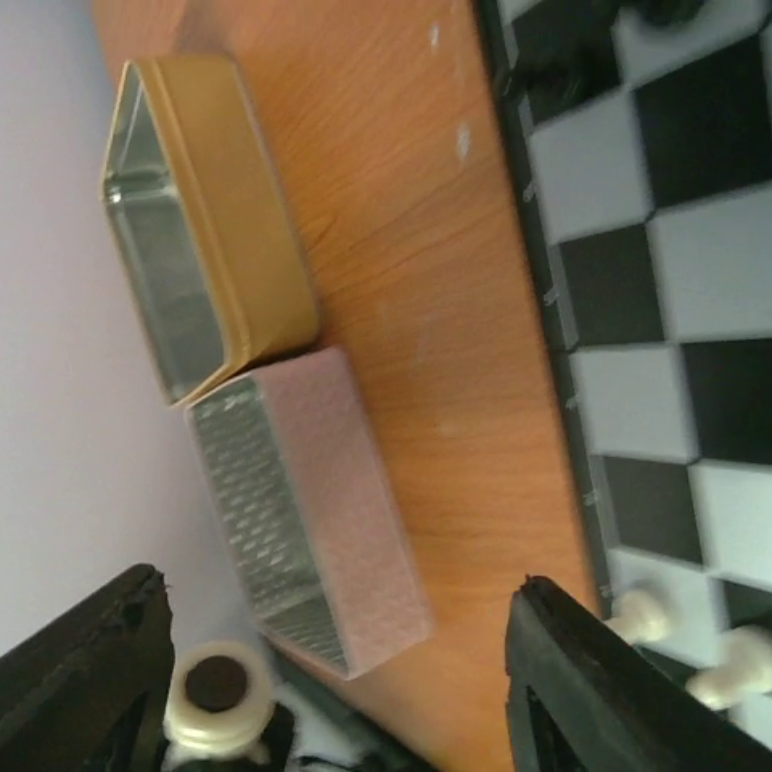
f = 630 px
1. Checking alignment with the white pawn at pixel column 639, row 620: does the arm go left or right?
Right
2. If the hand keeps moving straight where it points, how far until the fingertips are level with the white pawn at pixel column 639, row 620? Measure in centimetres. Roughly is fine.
Approximately 6 cm
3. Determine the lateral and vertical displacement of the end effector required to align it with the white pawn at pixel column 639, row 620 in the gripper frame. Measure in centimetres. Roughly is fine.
9 cm right, then 7 cm down
